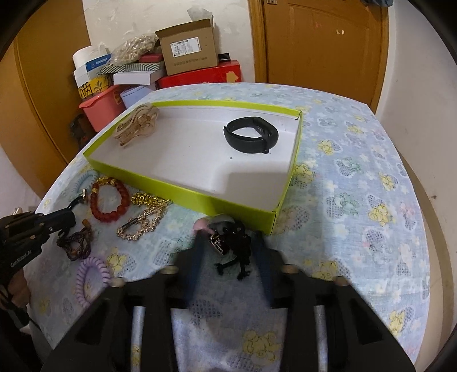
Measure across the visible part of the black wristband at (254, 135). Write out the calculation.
Real size: about 6.0 cm
Edge pixels: (224, 135), (278, 135)
Apparent size = 278 - 224 = 54 px
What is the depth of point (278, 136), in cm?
18.5
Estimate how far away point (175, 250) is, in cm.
12.9
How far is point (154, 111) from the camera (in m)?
0.248
